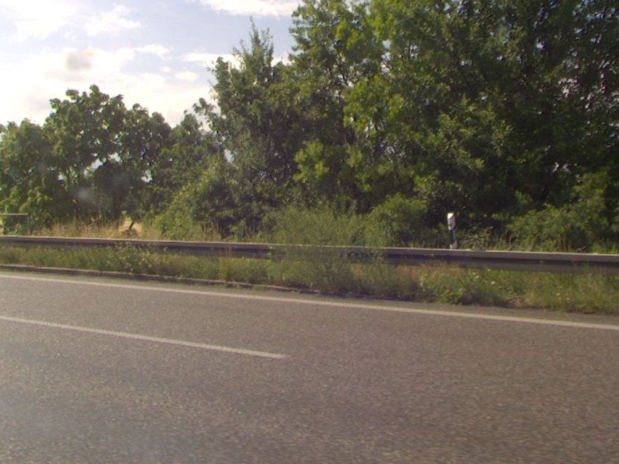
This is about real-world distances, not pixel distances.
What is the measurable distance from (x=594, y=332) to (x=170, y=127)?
24289 mm

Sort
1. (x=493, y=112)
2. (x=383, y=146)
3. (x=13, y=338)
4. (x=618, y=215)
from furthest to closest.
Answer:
(x=383, y=146)
(x=493, y=112)
(x=618, y=215)
(x=13, y=338)

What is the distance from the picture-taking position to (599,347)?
25.9ft

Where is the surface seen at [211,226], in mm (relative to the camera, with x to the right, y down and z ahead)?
(-2807, -160, 20137)

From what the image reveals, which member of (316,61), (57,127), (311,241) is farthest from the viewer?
(57,127)

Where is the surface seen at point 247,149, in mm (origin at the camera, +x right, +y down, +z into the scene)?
(-1893, -2371, 21091)

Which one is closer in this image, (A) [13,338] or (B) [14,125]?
(A) [13,338]

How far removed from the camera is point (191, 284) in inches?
566

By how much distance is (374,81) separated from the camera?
1953cm

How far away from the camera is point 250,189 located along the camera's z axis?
1933 cm

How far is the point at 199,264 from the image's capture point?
48.8 feet

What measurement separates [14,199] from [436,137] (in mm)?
19186

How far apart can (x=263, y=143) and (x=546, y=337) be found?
11784mm

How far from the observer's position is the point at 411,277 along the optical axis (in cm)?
1235

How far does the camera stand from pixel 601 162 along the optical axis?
1428 cm

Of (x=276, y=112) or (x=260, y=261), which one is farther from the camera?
(x=276, y=112)

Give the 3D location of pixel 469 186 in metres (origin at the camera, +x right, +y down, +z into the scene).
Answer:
(3.41, -0.94, 15.59)

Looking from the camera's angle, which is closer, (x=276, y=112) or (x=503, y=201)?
(x=503, y=201)

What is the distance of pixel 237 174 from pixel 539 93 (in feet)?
27.9

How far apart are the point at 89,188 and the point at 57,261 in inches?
528

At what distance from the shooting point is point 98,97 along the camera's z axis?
2868 cm

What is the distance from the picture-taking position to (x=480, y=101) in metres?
16.7

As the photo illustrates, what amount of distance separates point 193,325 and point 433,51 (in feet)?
41.2
